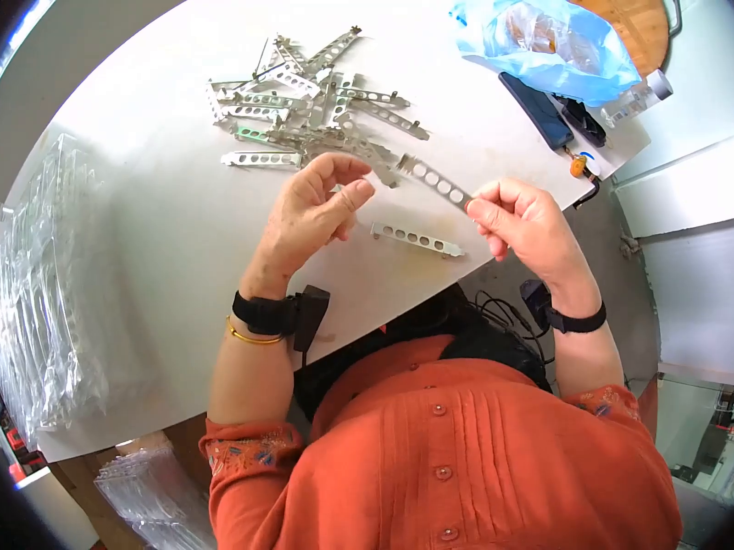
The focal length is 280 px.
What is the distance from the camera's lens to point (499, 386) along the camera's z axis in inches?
9.34

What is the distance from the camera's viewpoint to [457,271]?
342 mm

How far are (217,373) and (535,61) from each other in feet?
2.025

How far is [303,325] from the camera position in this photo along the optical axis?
29.7cm

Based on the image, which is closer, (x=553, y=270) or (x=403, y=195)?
(x=553, y=270)

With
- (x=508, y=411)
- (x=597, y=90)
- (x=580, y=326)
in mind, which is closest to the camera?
(x=508, y=411)

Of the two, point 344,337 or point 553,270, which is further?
point 344,337

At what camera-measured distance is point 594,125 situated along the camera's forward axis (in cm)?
33.7

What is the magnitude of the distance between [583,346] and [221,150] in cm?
52.2

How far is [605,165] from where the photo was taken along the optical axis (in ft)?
1.178

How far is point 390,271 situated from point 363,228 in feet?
0.199

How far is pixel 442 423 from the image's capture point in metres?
0.211

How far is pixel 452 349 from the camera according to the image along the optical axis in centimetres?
40.8

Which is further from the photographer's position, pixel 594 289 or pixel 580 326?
pixel 580 326

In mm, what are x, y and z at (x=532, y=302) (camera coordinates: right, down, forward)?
(199, 36, 297)

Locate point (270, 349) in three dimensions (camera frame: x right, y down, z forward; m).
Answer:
(-0.099, 0.077, 0.271)

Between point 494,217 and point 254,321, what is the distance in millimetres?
250

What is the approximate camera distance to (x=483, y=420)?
202 mm

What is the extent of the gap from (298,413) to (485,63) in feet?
2.378

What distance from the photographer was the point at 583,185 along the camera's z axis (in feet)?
1.165

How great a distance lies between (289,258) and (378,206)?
14.1 cm

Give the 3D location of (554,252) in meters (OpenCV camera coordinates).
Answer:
(0.167, -0.018, 0.211)

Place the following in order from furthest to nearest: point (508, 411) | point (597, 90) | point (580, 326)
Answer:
point (597, 90), point (580, 326), point (508, 411)
